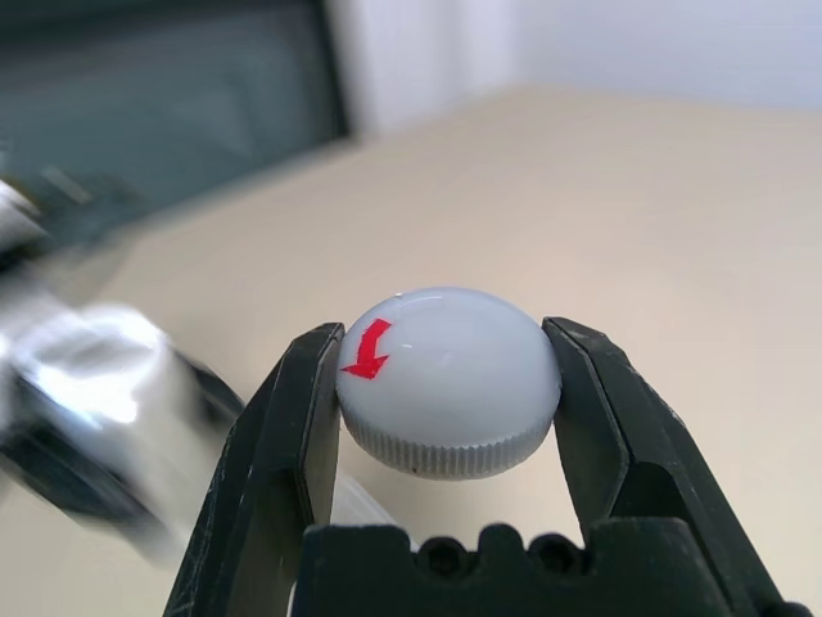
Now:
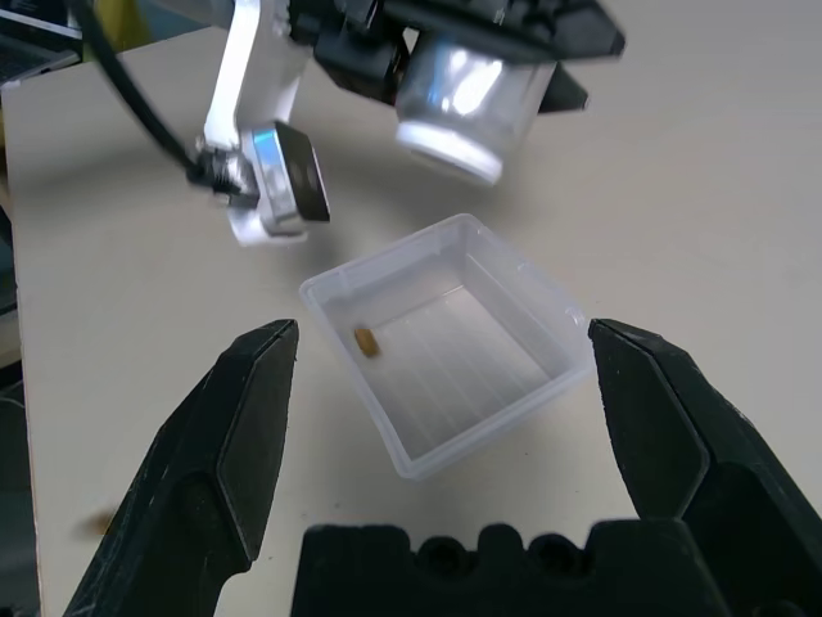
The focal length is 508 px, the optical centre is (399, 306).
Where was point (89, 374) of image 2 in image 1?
out of view
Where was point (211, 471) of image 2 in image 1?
on the gripper
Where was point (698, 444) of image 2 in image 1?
on the gripper
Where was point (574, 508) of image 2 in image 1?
out of view
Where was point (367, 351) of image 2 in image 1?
out of view
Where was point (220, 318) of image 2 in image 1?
out of view
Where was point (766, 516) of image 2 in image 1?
on the gripper
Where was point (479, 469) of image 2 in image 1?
out of view
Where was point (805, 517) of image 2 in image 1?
on the gripper
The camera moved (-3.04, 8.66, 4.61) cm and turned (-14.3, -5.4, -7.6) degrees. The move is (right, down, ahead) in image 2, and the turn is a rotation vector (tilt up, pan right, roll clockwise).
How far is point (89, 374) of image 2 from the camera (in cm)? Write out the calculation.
Same point in image 1: out of view, so can't triangulate
Estimated depth ≈ 27.2 cm
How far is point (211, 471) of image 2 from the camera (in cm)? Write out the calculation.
Same point in image 1: it moves with the camera, so can't triangulate
Estimated depth ≈ 7.6 cm
